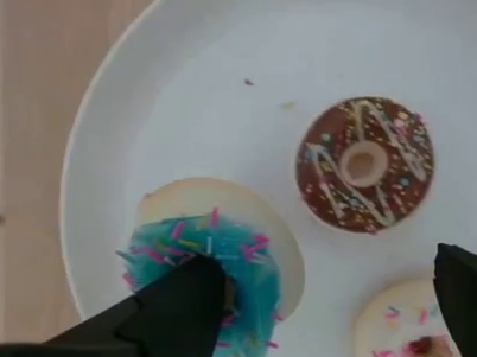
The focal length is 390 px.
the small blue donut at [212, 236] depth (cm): 8.8
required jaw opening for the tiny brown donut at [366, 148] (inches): 1.7
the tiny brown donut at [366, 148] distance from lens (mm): 128
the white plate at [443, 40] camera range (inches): 5.3
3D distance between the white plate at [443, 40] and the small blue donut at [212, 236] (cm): 10.6
